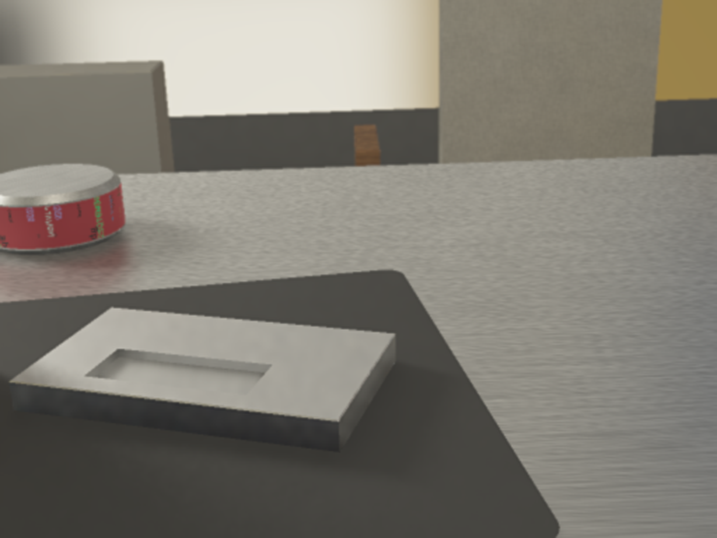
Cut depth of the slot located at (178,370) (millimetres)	4
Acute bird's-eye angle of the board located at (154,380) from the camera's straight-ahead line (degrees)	73
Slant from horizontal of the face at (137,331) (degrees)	0
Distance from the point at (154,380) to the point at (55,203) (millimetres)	209
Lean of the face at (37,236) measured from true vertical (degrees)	0
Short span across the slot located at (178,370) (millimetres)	27
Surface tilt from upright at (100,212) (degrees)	0
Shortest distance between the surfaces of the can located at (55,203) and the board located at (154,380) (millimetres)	130
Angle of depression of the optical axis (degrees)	20
